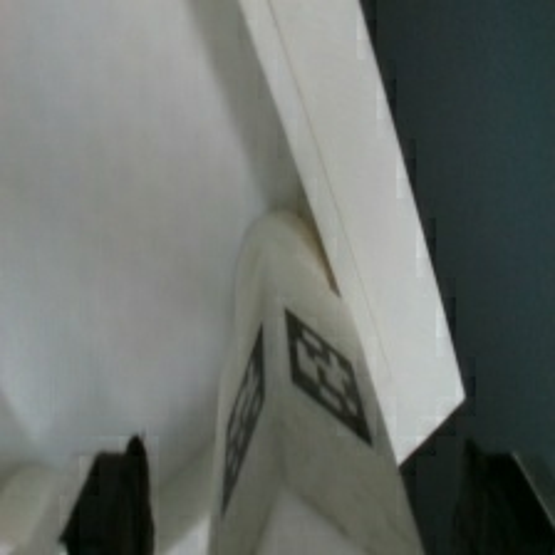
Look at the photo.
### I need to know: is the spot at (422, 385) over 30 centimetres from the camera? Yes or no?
No.

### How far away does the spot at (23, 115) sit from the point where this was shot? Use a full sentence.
Along the camera's viewing axis, the spot at (23, 115) is 13.2 centimetres out.

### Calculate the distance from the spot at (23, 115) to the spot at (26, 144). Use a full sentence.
The distance of the spot at (23, 115) from the spot at (26, 144) is about 0.6 centimetres.

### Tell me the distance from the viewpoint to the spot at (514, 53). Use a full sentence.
Seen from the camera, the spot at (514, 53) lies at a depth of 14.1 centimetres.

